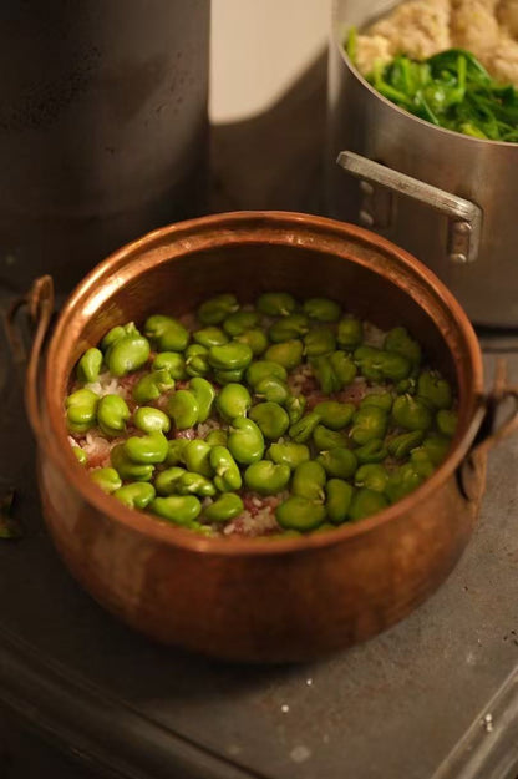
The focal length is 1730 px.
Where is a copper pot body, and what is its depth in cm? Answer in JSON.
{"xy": [260, 571], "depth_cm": 74.5}
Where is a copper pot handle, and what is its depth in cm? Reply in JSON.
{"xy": [42, 323], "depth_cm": 78.2}
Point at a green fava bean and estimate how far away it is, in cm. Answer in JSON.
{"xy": [177, 509], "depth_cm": 80.8}
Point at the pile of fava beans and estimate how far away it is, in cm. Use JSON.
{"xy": [259, 415], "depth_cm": 86.6}
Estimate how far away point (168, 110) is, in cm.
92.3
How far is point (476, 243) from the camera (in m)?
0.917
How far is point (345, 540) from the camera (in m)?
0.742
